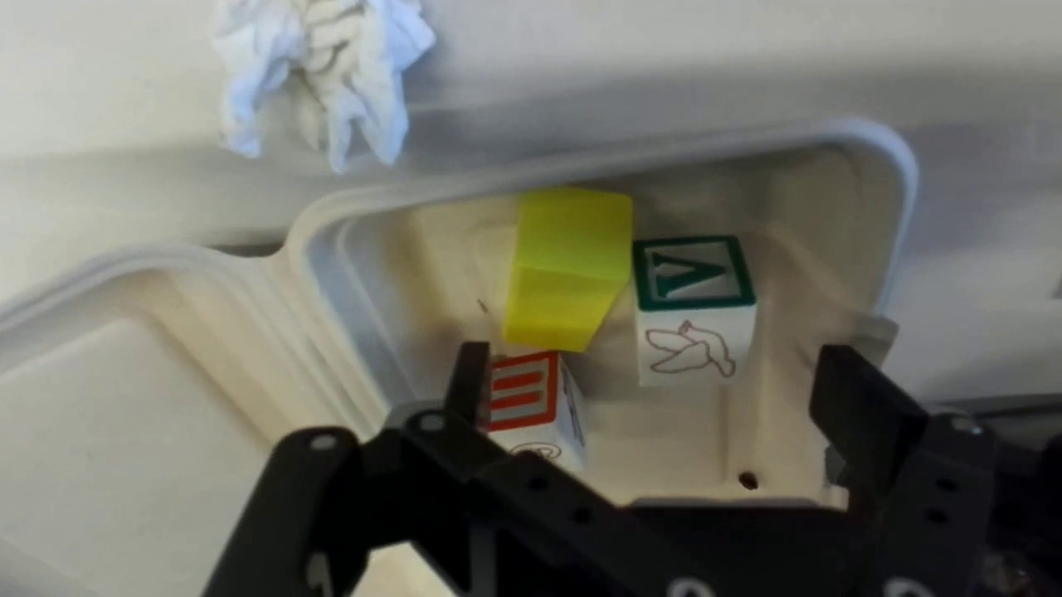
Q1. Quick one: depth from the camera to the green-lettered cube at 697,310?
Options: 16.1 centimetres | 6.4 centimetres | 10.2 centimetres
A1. 16.1 centimetres

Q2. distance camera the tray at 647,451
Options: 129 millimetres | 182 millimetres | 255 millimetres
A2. 255 millimetres

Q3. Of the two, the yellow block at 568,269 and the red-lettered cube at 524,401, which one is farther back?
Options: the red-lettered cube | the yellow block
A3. the red-lettered cube

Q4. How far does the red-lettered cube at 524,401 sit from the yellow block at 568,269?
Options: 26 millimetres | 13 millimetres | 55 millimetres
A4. 55 millimetres

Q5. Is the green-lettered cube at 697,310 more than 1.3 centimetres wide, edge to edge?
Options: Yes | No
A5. Yes

